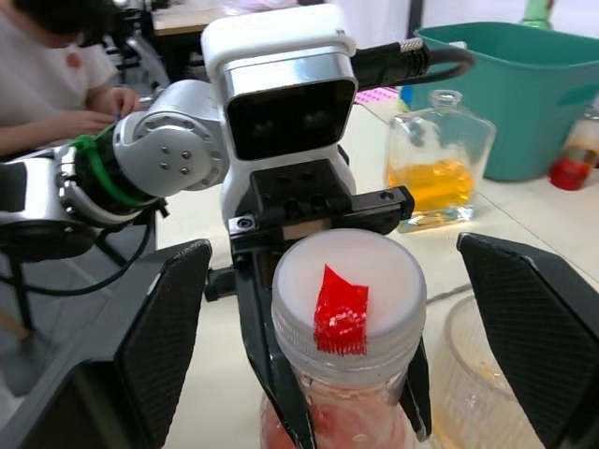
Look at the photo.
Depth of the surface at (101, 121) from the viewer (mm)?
roughly 885 mm

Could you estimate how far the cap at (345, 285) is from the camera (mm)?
roughly 89 mm

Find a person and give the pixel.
(56, 88)

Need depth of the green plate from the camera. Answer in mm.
No green plate in view, so I can't say.

